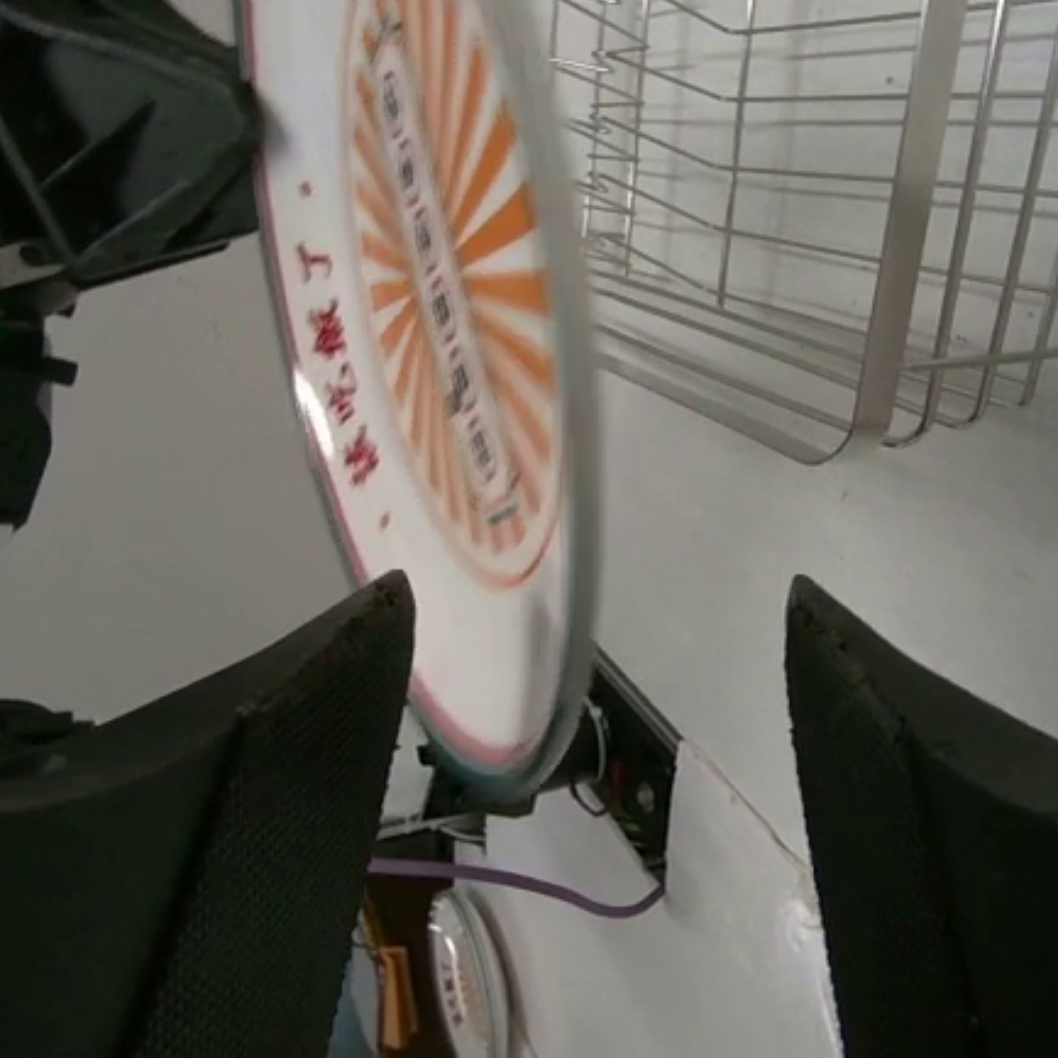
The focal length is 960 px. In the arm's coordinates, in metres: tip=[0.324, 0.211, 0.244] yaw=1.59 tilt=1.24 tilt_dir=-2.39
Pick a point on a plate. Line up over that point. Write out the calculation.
Plate: at (428, 282)
Where the gripper would land: (597, 592)
Offset right in the image ~ -0.036 m
Offset up in the image ~ 0.050 m
Image right, in the arm's axes = (cos(yaw), sin(yaw)) = (cos(1.59), sin(1.59)) = (-0.019, 1.000)
Image up, in the arm's axes = (-sin(yaw), cos(yaw)) = (-1.000, -0.019)
Move = offset right * image right + offset up * image up = -0.036 * (-0.019, 1.000) + 0.050 * (-1.000, -0.019) = (-0.049, -0.037) m
Goal = tip + move = (0.324, 0.211) + (-0.049, -0.037) = (0.275, 0.174) m
Distance to move = sqrt((-0.049)**2 + (-0.037)**2) = 0.061 m
Lined up before moving (within 0.02 m)? 0.061 >= 0.02, so no
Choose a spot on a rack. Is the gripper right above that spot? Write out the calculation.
Rack: at (836, 91)
Where the gripper would land: (597, 592)
Offset right in the image ~ -0.222 m (measured in the arm's xy plane; from this camera angle, the point appears right of the landing spot)
Offset up in the image ~ 0.164 m
Image right, in the arm's axes = (cos(yaw), sin(yaw)) = (cos(1.59), sin(1.59)) = (-0.019, 1.000)
Image up, in the arm's axes = (-sin(yaw), cos(yaw)) = (-1.000, -0.019)
Move = offset right * image right + offset up * image up = -0.222 * (-0.019, 1.000) + 0.164 * (-1.000, -0.019) = (-0.160, -0.225) m
Goal = tip + move = (0.324, 0.211) + (-0.160, -0.225) = (0.164, -0.014) m
Distance to move = sqrt((-0.160)**2 + (-0.225)**2) = 0.276 m
Lined up (within 0.02 m)? 0.276 >= 0.02, so no
